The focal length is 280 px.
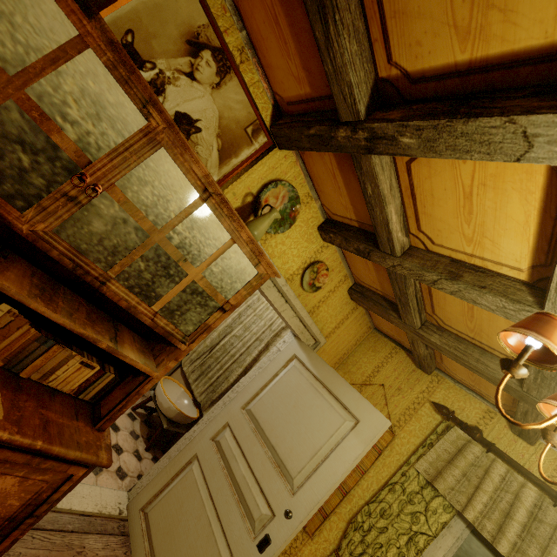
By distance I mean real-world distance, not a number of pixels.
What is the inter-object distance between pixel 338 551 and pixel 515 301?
235cm

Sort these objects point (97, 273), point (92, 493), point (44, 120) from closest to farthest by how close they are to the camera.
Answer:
point (44, 120), point (97, 273), point (92, 493)

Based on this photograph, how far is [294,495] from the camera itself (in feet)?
6.24

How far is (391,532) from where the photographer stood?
2.12 meters

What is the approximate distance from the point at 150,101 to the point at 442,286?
164 centimetres

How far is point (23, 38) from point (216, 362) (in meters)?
3.87

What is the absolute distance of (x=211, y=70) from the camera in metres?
1.47

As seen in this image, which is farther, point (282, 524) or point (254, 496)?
point (254, 496)

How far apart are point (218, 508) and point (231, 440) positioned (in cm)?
45

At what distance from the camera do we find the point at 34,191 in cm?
91

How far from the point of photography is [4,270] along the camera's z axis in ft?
3.50

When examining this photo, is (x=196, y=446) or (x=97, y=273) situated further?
(x=196, y=446)

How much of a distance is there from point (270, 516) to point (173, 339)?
1465 millimetres

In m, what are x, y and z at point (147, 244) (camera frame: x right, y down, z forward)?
(-0.57, -0.15, 1.21)

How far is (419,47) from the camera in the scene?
0.93 meters

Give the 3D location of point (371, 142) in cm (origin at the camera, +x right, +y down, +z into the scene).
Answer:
(40, -59, 121)

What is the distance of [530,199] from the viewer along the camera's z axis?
1006mm

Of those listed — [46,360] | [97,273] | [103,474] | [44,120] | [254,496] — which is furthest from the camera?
[103,474]

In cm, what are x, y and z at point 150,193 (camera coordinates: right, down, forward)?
(-52, -35, 114)

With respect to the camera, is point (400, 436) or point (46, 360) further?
point (400, 436)

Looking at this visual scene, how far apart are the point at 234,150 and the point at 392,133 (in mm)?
958

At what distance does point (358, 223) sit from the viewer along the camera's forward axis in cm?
201

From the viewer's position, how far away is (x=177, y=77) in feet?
4.62
